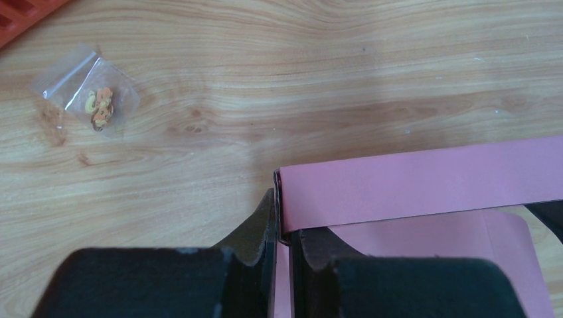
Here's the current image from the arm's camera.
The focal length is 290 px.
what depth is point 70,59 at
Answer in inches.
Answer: ~7.2in.
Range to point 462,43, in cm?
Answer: ~20.4cm.
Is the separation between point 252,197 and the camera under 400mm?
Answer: Yes.
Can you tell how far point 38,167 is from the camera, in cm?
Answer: ~18.3cm.
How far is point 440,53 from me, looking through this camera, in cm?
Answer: ~20.2cm.
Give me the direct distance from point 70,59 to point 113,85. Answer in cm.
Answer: ~3.3cm.
